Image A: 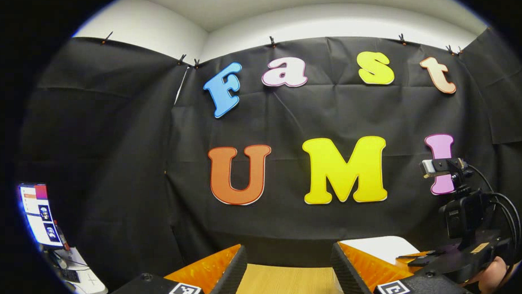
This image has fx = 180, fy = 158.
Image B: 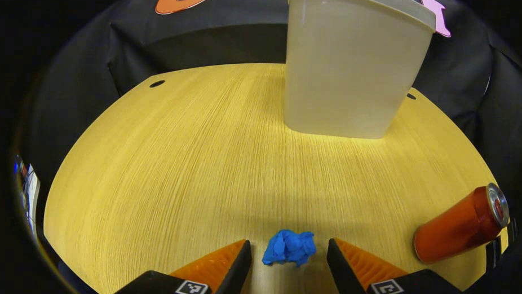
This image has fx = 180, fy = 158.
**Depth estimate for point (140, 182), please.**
19.2 centimetres

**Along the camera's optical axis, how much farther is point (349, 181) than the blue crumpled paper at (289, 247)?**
6.2 centimetres

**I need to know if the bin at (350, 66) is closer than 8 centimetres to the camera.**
no

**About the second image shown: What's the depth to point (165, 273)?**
11.2 centimetres

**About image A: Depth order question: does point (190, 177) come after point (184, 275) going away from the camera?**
yes

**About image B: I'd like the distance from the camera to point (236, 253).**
10.9 centimetres

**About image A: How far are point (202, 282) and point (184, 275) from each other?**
1.4 centimetres

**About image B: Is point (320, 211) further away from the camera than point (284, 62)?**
no

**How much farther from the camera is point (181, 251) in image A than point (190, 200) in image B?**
56.4 centimetres

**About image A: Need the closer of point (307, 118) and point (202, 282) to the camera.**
point (202, 282)

